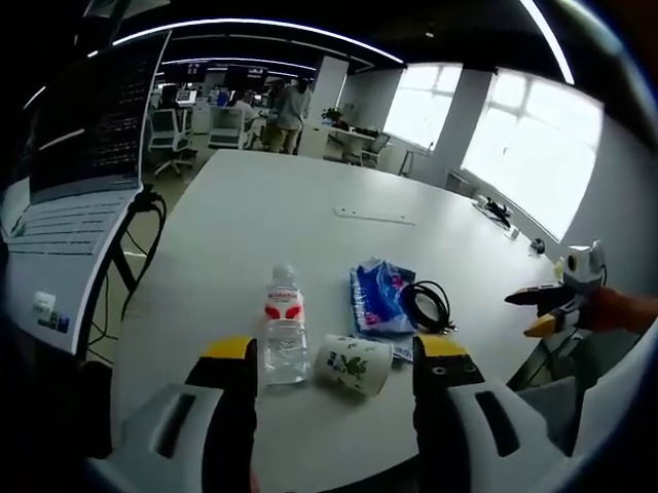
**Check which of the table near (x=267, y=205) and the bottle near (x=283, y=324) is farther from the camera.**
the table

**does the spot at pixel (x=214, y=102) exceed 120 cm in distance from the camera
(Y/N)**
Y

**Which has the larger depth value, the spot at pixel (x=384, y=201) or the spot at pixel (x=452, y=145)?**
the spot at pixel (x=452, y=145)

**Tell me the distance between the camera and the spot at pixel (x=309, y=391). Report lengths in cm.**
about 21.9 cm

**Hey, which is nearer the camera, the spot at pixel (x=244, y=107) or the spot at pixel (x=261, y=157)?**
the spot at pixel (x=261, y=157)

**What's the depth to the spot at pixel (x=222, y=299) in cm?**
about 28.9 cm

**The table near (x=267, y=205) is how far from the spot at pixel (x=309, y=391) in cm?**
about 46.1 cm

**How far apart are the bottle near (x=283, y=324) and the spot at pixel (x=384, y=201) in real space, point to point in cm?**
about 67.3 cm

